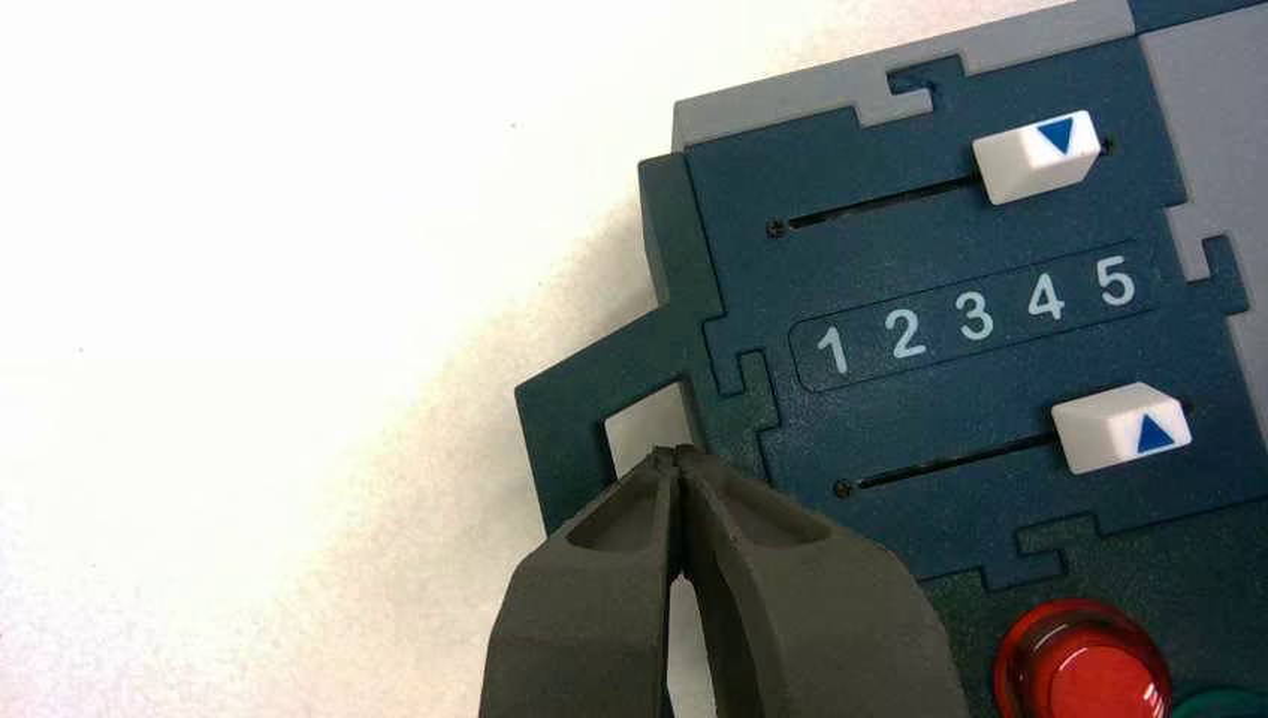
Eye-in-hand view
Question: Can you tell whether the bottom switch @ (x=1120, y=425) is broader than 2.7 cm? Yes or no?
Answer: no

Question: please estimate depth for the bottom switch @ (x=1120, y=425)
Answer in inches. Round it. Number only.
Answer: 5

